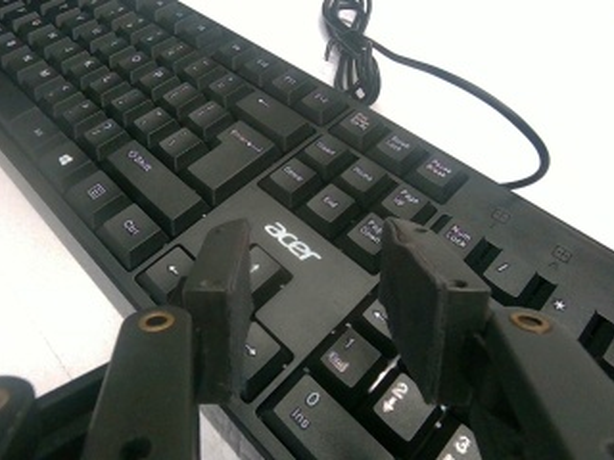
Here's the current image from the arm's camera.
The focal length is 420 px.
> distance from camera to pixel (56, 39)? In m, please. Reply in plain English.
From the viewpoint of this photo, pixel (56, 39) is 0.210 m away.
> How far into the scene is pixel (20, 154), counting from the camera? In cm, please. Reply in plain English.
Seen from the camera, pixel (20, 154) lies at a depth of 16.8 cm.
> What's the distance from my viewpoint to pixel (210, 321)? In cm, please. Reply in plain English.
Pixel (210, 321) lies at roughly 7.3 cm from the camera.
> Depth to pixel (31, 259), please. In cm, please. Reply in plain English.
In camera coordinates, pixel (31, 259) has a depth of 15.5 cm.
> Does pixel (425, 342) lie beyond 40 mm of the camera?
Yes
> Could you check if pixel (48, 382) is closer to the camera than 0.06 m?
No
